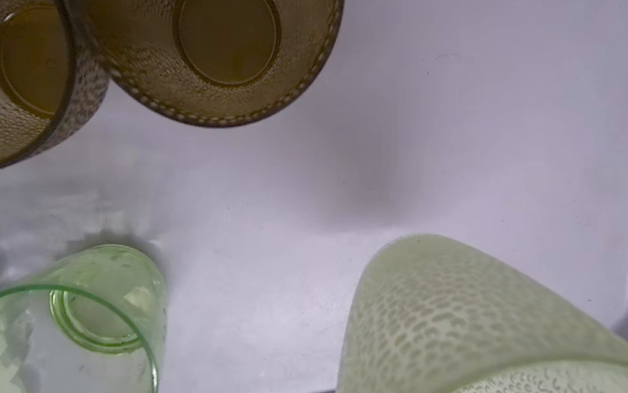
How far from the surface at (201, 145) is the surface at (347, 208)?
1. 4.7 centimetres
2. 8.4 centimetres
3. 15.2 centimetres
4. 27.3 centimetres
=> 2
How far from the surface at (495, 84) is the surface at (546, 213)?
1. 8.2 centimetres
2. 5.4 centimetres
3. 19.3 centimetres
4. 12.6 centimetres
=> 1
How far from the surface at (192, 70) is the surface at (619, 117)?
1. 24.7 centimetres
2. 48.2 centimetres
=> 1
